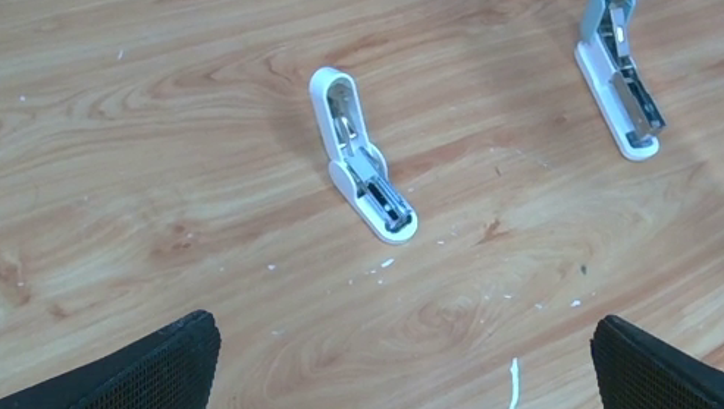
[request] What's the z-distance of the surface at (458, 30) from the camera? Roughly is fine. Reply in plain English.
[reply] Roughly 48 cm.
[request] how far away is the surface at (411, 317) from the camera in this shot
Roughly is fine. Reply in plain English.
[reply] Estimated at 38 cm.
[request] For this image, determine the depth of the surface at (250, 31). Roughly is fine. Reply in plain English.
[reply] Roughly 45 cm.
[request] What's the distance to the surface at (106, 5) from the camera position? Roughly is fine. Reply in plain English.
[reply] It's about 44 cm away.
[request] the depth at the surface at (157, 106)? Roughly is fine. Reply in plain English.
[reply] Roughly 41 cm from the viewpoint.
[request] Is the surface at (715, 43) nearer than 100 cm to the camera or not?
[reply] Yep
